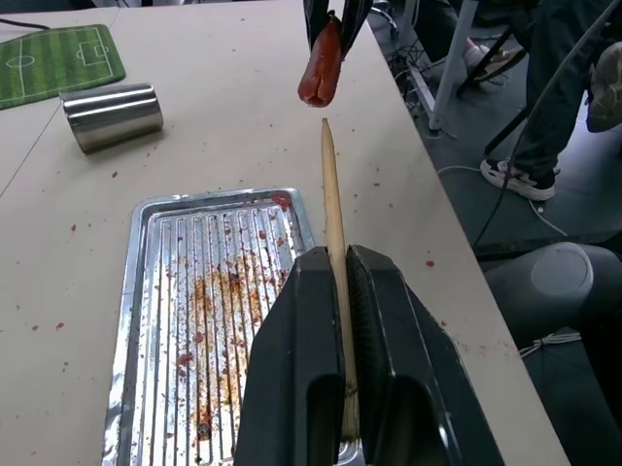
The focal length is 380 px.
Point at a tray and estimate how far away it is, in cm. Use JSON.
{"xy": [210, 256], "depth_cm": 28.1}
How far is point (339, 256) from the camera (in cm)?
9.4
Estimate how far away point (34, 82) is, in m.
0.48
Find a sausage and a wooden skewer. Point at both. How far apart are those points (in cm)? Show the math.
Sausage: pixel (318, 83), depth ≈ 15.5 cm
Wooden skewer: pixel (335, 242), depth ≈ 9.9 cm
Gap in the image plane ≈ 6.4 cm
Depth gap = 15.5 − 9.9 = 5.6 cm
Straight-line distance = √(gap in the image plane² + depth gap²) = √(6.4² + 5.6²) = 8.5 cm
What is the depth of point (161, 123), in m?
0.39
